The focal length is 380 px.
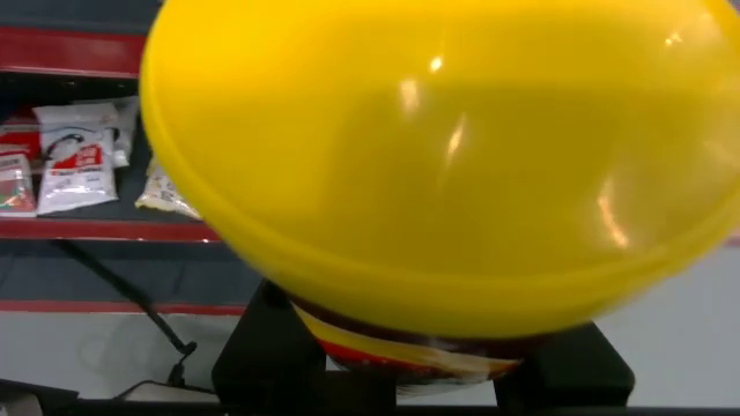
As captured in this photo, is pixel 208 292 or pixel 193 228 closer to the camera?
pixel 193 228

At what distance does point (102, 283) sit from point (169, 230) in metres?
0.500

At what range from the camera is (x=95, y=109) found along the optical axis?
0.766m

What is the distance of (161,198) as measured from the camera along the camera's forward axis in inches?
28.40

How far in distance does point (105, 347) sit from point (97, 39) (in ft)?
3.243

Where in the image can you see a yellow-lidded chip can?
(438, 150)

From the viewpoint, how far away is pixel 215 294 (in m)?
1.060

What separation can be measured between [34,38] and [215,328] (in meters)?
0.904

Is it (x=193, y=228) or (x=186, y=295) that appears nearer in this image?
(x=193, y=228)

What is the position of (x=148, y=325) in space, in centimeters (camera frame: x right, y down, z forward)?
(-62.4, 32.7, 107.4)

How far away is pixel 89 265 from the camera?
106.3cm

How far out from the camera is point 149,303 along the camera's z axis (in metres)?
1.041

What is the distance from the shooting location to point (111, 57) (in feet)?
1.214

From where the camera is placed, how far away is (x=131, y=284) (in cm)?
105.4

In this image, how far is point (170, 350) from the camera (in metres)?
1.055

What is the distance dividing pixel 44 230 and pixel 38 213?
3.6 centimetres

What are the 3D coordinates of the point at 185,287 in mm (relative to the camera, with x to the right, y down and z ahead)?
(-513, 217, 1063)

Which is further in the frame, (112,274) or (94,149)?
(112,274)
